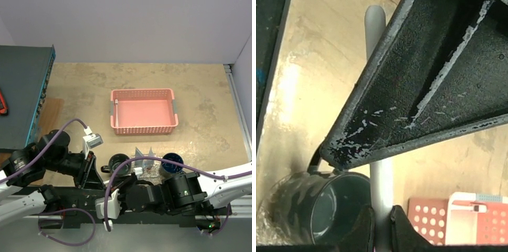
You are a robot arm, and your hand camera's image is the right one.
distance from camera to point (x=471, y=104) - 120 mm
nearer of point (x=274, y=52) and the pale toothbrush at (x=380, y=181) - The pale toothbrush at (x=380, y=181)
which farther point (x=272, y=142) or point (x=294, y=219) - Point (x=272, y=142)
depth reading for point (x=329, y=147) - 125 mm
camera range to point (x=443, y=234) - 454 mm
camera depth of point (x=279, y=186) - 384 mm
